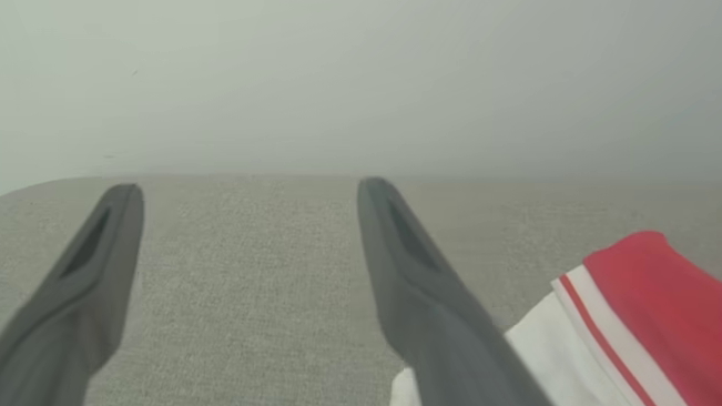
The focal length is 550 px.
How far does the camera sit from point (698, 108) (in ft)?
1.882

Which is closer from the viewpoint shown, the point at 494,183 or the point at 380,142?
the point at 494,183

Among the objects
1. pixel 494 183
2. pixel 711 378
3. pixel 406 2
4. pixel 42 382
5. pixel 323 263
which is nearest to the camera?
pixel 42 382

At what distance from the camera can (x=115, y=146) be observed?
65.2 centimetres

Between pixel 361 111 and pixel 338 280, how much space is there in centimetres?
31.9

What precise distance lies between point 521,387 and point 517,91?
54.6 centimetres

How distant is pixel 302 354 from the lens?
0.269 meters

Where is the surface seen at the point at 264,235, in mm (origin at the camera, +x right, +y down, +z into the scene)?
(-64, 22, 362)

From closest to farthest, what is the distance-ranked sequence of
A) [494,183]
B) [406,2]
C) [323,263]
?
[323,263] → [494,183] → [406,2]

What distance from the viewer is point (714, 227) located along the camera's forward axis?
1.188 feet

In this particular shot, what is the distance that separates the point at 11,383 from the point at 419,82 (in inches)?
21.55

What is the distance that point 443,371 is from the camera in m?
0.073

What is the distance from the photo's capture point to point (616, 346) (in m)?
0.260

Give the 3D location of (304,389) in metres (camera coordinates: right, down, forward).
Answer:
(-0.026, 0.084, 0.251)

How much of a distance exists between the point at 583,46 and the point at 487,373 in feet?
1.798

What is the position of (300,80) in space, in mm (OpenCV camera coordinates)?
(-66, -135, 588)

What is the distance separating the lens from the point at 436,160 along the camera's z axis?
2.046 ft

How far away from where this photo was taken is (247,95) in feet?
1.974

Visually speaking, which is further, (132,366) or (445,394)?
(132,366)

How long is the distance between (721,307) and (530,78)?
36.7 centimetres

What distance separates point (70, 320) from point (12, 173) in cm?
75.9

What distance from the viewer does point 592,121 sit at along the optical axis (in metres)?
0.588
